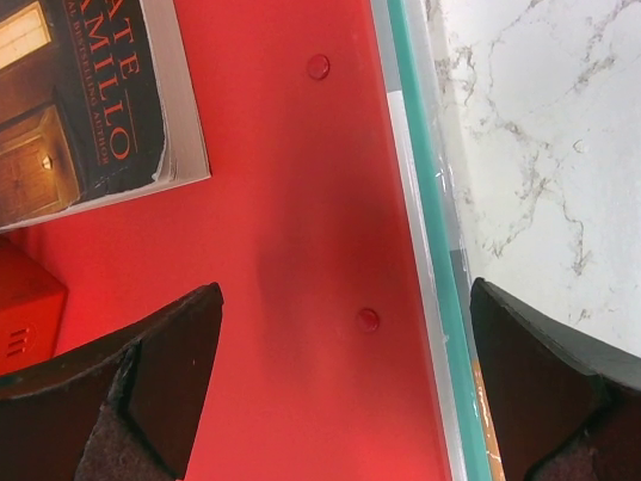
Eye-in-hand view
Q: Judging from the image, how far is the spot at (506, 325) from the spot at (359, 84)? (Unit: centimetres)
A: 8.6
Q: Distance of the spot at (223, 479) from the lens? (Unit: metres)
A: 0.219
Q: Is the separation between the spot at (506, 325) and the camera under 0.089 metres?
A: no
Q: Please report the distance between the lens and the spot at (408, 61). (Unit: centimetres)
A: 14.7
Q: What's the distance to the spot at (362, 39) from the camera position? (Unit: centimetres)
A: 14.5
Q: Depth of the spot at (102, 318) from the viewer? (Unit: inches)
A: 9.5
